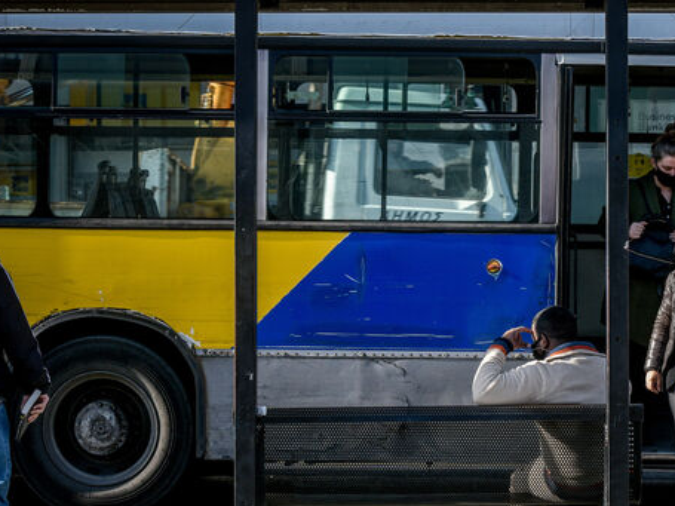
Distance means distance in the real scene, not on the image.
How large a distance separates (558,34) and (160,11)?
9.14ft

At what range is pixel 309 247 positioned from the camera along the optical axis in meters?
8.94

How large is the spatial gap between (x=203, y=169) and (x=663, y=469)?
3499 mm

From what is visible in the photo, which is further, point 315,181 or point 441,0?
point 315,181

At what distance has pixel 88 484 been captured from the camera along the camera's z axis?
9078 millimetres

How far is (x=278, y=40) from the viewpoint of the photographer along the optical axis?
354 inches

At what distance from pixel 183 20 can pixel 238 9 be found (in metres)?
3.15

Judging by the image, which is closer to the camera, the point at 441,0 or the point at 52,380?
the point at 441,0

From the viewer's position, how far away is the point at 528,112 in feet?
29.1

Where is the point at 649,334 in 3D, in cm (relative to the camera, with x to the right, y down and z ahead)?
(197, 51, 950)

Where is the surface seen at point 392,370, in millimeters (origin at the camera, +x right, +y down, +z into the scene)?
(319, 682, 8853)

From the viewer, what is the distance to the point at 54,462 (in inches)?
358

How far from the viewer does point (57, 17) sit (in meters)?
9.17

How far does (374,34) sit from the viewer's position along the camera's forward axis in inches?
351

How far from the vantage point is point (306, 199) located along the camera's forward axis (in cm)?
899

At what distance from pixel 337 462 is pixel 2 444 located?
4.52ft

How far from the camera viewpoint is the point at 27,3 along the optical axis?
6.77 metres

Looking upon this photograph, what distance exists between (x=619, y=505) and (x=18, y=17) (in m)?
5.03

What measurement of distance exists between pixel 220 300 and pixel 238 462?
301 centimetres

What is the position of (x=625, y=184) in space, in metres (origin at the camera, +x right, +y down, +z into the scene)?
(1.10, -0.26, 5.75)

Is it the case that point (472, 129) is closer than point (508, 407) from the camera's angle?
No
